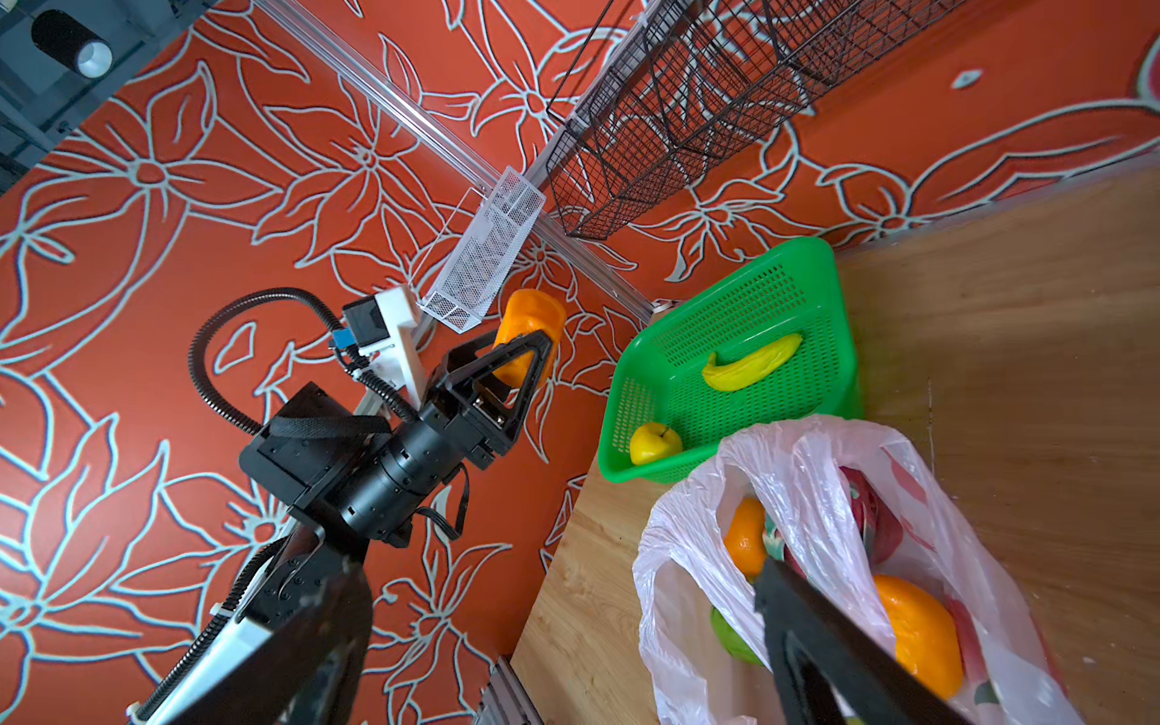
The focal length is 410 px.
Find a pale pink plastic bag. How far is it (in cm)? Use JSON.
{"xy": [779, 461], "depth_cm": 24.2}
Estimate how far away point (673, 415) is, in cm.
68.9
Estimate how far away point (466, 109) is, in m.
0.708
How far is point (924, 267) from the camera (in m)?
0.467
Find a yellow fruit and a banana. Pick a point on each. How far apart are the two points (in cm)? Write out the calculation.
Yellow fruit: at (654, 444), depth ≈ 60.0 cm
Banana: at (734, 376), depth ≈ 58.4 cm
Offset across the image ≈ 14.7 cm
Depth offset = 60.0 - 58.4 = 1.6 cm
Distance = sqrt(offset across the image^2 + depth offset^2) = sqrt(14.7^2 + 1.6^2) = 14.8 cm
